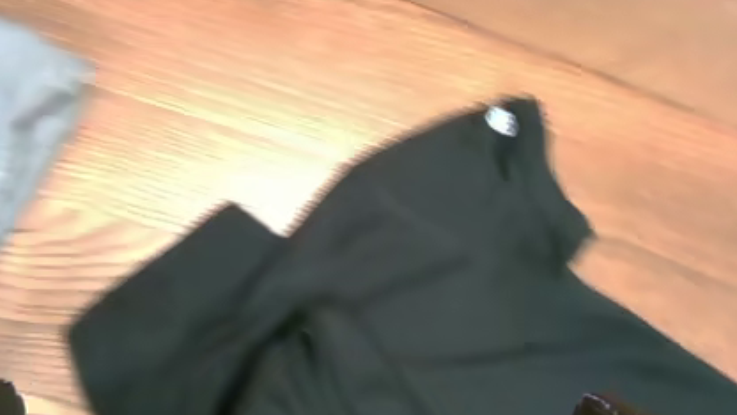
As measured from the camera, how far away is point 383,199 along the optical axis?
0.461 m

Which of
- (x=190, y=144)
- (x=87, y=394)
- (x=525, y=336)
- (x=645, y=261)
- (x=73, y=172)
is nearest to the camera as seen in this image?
(x=87, y=394)

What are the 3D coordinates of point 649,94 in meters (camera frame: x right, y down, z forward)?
(0.272, -0.110, 0.598)

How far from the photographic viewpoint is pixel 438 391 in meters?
0.441

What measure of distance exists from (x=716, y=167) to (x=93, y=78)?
583 millimetres

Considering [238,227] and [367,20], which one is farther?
[367,20]

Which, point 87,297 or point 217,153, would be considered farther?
point 217,153

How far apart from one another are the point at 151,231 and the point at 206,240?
3.9cm

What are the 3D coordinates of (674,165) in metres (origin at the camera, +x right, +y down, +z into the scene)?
(0.291, -0.040, 0.589)

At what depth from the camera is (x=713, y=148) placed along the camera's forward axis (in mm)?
613

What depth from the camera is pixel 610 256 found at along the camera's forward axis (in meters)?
0.534

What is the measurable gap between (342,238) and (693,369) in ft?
1.116

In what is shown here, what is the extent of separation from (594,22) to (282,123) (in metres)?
0.274

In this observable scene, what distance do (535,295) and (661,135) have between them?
0.225 metres

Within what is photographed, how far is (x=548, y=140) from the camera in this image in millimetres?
532

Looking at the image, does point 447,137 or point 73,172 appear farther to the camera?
point 447,137

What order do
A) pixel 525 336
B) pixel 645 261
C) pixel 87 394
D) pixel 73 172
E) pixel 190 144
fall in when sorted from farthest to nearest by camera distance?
pixel 645 261 → pixel 525 336 → pixel 190 144 → pixel 73 172 → pixel 87 394

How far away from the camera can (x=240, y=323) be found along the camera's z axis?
1.280 ft

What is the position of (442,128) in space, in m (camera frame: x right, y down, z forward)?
(0.060, -0.066, 0.495)

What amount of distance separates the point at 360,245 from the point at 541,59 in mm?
261

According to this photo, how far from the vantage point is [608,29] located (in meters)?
0.507

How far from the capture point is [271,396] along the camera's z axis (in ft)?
1.232

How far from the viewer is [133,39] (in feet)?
1.359
